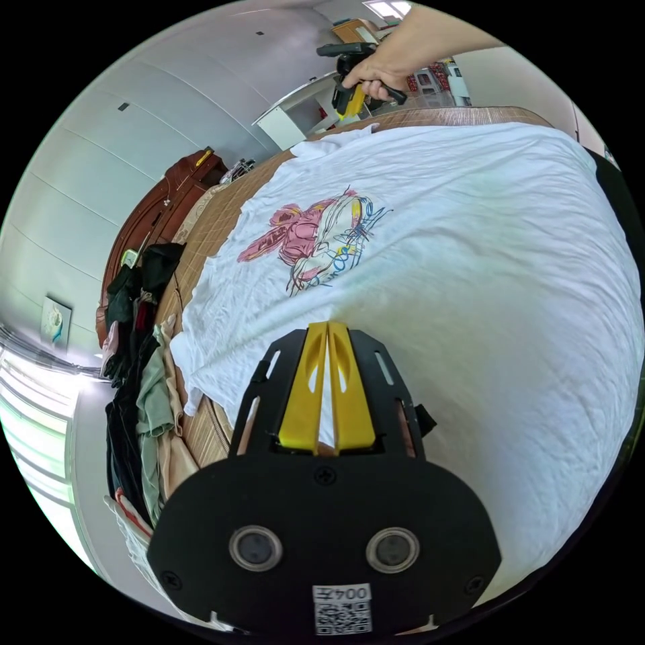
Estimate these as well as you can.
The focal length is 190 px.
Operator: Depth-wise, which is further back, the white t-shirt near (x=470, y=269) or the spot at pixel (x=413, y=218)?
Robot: The spot at pixel (x=413, y=218).
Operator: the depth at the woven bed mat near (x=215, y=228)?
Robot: About 73.2 cm.
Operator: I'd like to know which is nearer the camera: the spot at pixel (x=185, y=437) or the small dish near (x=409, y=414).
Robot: The camera can't see the small dish from here.
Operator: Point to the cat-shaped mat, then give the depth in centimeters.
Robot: I can't spot any cat-shaped mat.
